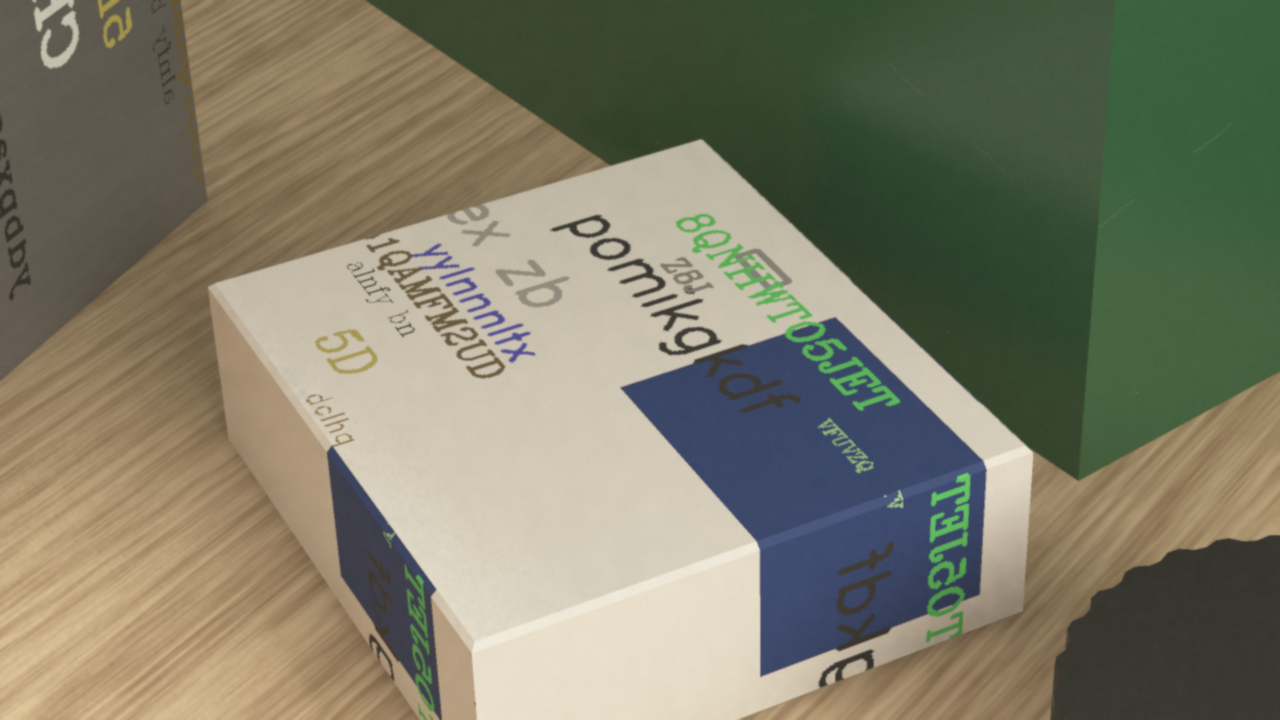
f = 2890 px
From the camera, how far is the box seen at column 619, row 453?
14 inches
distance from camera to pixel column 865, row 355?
15 inches
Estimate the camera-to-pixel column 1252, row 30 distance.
15 inches
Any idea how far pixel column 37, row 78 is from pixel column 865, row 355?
5 inches
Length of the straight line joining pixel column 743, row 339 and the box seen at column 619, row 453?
1 inch
